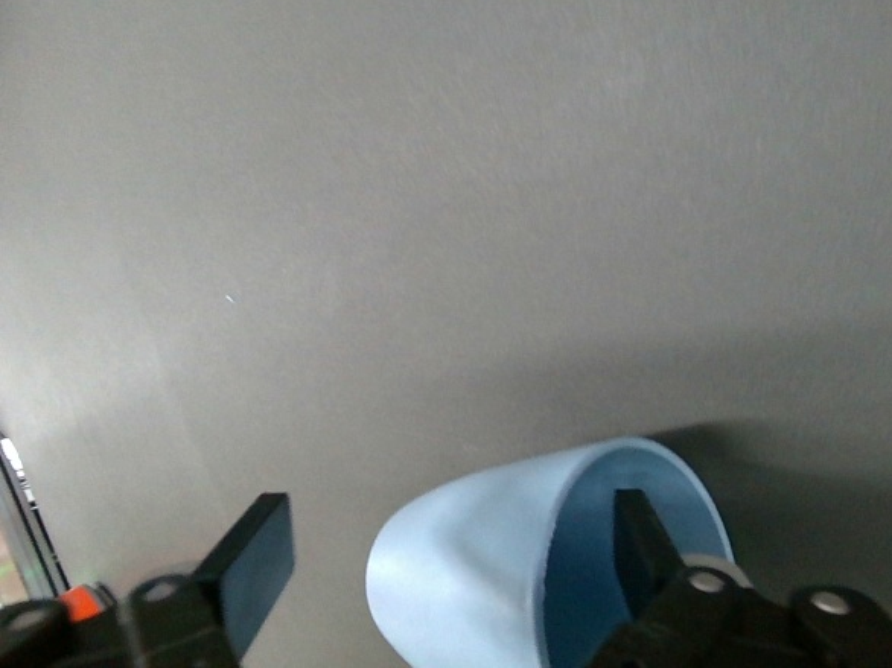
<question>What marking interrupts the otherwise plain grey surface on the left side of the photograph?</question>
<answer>A tiny white fleck.</answer>
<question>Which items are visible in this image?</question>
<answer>The image shows a light blue cup, two black gripper fingers with metal fasteners, a small orange part and a grey surface.</answer>
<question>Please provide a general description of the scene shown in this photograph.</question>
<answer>A light blue cup lies on its side on a plain grey surface, with one black gripper finger extending into its opening. The other gripper finger is visible towards the lower left, near a small patch of orange. Part of the background beyond the surface can be seen at the far left edge.</answer>
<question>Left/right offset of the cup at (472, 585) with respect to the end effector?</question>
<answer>0.2 inches right</answer>
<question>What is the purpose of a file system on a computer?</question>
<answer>A file system organises how data is stored, named and retrieved on a storage device.</answer>
